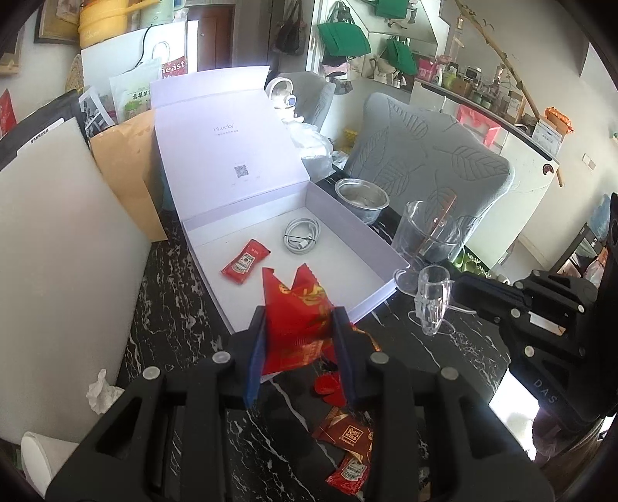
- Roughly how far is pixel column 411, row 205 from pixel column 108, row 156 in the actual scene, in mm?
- approximately 413 millimetres
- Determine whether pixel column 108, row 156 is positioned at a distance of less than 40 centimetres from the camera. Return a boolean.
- true
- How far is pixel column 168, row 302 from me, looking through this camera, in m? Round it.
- approximately 0.28 metres
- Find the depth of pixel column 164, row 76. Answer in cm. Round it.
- approximately 65 centimetres
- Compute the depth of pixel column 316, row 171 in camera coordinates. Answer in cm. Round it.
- approximately 45 centimetres
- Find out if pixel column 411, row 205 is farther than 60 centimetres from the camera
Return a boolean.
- false
